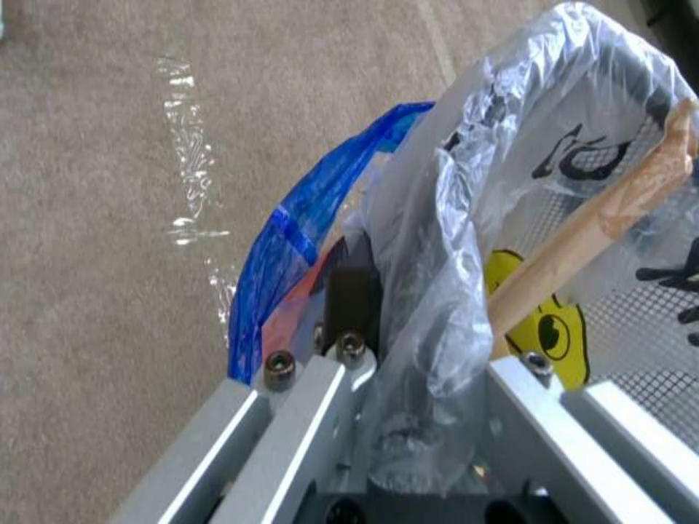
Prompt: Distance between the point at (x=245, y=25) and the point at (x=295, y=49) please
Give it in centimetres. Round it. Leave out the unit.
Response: 8

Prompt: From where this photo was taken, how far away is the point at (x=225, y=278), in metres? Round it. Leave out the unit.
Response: 0.41

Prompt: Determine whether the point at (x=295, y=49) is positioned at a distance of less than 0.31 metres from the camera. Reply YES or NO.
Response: NO

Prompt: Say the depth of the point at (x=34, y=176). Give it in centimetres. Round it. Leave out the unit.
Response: 35

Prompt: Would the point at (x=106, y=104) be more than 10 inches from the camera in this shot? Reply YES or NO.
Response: YES

